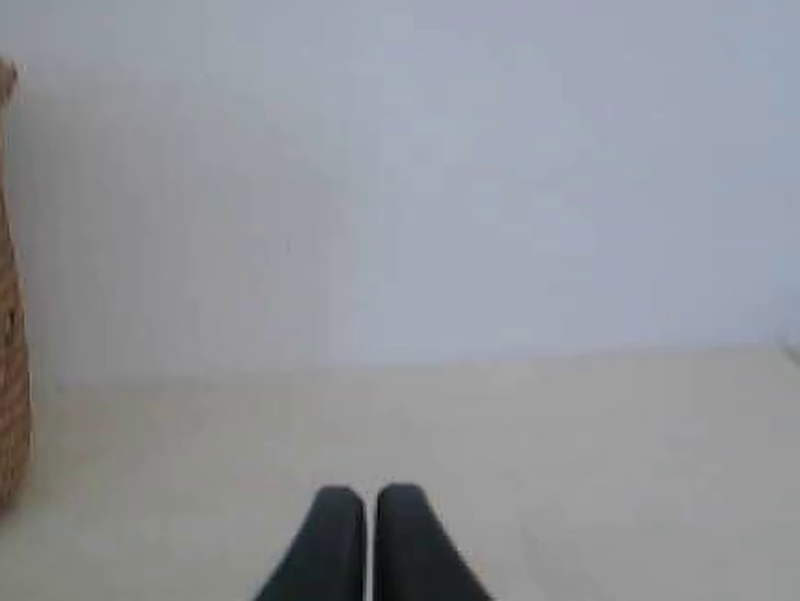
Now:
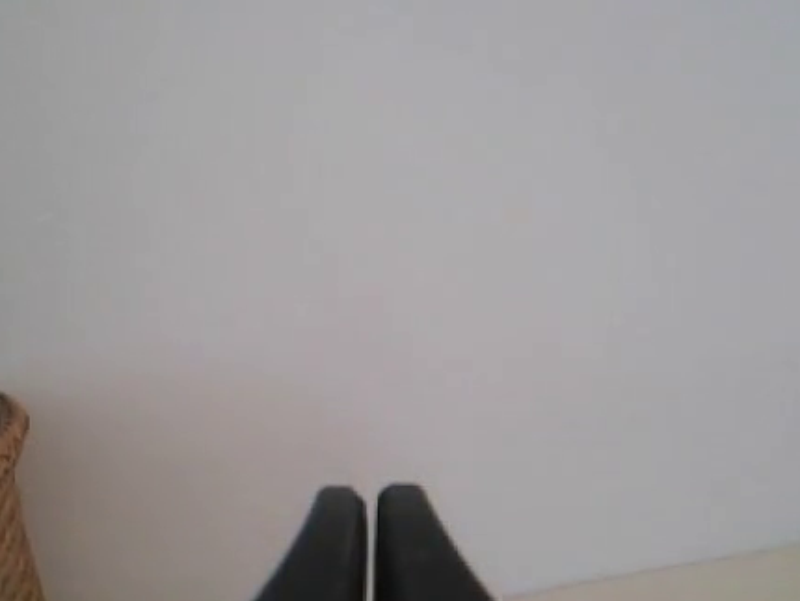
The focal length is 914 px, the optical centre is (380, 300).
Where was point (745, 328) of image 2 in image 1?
[696, 124]
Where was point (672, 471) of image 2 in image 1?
[611, 259]
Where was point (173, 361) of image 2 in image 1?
[160, 80]
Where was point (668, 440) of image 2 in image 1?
[612, 227]
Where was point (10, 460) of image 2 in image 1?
out of view
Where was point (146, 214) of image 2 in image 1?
out of view
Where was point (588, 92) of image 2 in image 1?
out of view
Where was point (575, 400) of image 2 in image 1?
[532, 176]
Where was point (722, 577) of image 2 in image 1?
[644, 366]
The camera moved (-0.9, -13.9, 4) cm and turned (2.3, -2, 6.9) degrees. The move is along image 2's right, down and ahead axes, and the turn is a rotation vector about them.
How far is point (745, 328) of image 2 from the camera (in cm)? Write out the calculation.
In image 1: (696, 124)
Lens distortion: small
With the camera's turn undone = (696, 124) rotated by (-2.3, 2, -6.9) degrees = (708, 121)
Parallax in y = 121 − 328 = -207 px
Pixels from centre = 121 − 300 = -179 px
Depth = (focal length × move down − pixels from centre × move ahead) / parallax = (914 × (-13.9) − (-179) × 4) / (-207) = (-12704.6 − (-716)) / (-207) = -11988.6 / (-207) = 57.9 cm
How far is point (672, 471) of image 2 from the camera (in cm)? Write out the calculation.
In image 1: (611, 259)
Lens distortion: small
With the camera's turn undone = (611, 259) rotated by (-2.3, 2, -6.9) degrees = (640, 266)
Parallax in y = 266 − 471 = -205 px
Pixels from centre = 266 − 300 = -34 px
Depth = (focal length × move down − pixels from centre × move ahead) / parallax = (914 × (-13.9) − (-34) × 4) / (-205) = (-12704.6 − (-136)) / (-205) = -12568.6 / (-205) = 61.3 cm
